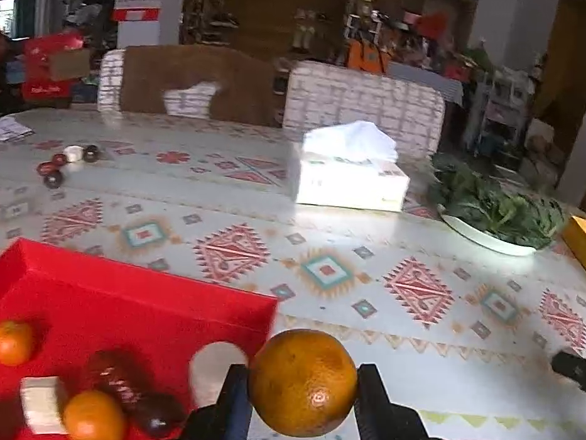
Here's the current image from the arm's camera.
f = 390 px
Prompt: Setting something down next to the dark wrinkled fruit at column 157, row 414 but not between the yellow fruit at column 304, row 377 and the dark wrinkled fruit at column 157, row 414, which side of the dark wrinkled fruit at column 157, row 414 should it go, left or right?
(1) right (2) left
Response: (2)

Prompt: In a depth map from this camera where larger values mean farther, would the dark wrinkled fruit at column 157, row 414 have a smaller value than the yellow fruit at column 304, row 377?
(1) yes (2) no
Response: (2)

